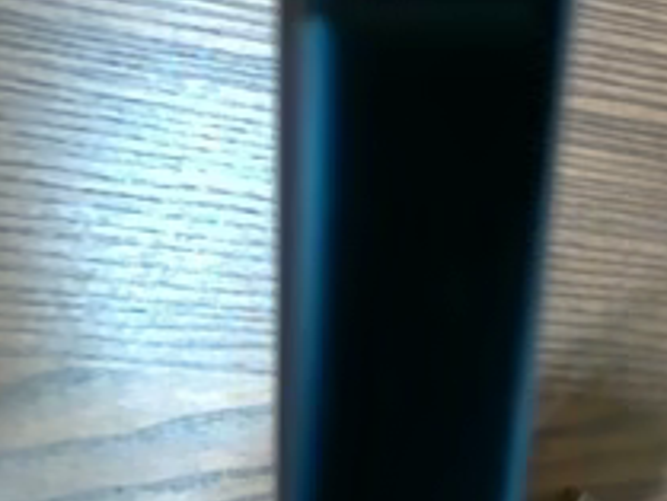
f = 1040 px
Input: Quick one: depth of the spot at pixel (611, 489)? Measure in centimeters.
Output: 34.3 centimeters.
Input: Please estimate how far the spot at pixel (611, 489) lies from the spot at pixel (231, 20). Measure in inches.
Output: 7.6 inches.
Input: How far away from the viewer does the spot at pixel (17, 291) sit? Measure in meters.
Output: 0.277 meters.
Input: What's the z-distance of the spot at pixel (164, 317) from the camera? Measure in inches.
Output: 11.4 inches.
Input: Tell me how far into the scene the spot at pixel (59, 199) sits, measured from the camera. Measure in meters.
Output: 0.279 meters.
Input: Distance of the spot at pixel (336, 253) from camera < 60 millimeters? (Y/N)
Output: Y.
